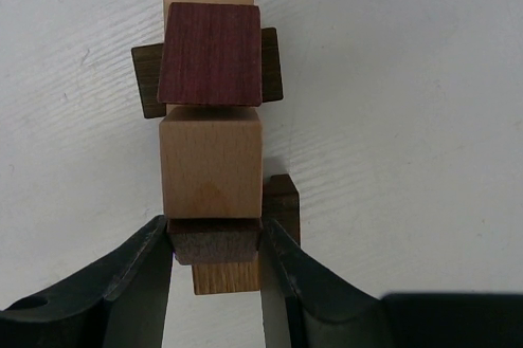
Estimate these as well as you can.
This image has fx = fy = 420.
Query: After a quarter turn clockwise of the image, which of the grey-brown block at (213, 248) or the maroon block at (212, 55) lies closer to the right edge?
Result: the maroon block
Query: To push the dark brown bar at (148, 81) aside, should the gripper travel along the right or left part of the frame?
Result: left
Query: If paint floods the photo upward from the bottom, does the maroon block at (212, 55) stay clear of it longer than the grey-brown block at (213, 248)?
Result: yes
